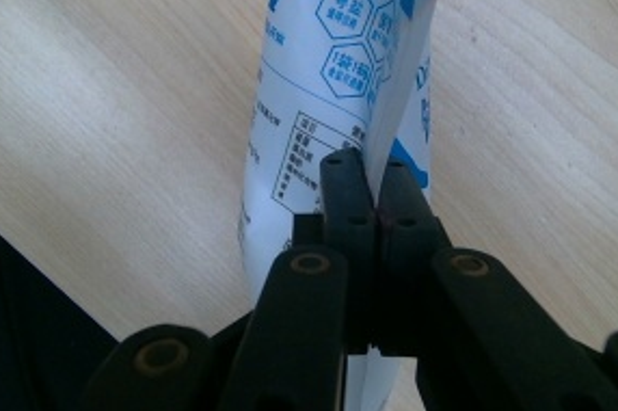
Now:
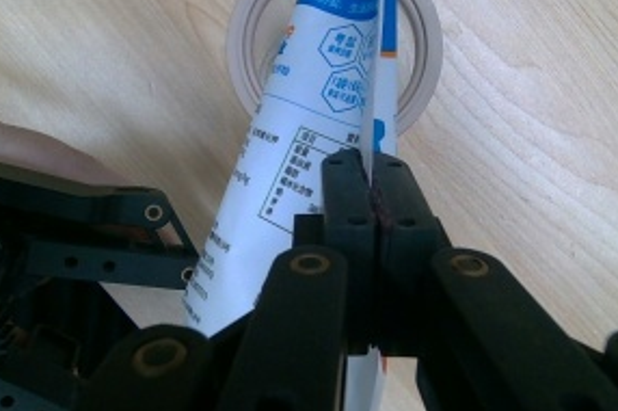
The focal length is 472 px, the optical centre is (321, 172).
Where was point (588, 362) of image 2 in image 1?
on the gripper
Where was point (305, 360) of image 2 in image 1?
on the gripper
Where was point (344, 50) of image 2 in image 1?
moved
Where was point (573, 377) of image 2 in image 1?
on the gripper
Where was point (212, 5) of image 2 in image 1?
out of view
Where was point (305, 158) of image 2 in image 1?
moved
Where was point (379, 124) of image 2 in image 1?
moved
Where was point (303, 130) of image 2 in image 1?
moved
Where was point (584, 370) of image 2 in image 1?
on the gripper
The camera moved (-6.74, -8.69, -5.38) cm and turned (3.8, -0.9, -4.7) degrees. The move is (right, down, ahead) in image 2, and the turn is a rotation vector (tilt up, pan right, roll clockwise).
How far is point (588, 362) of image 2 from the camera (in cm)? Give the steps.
In image 1: it moves with the camera, so can't triangulate
Depth ≈ 5.3 cm
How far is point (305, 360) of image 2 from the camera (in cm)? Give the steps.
In image 1: it moves with the camera, so can't triangulate
Depth ≈ 5.4 cm
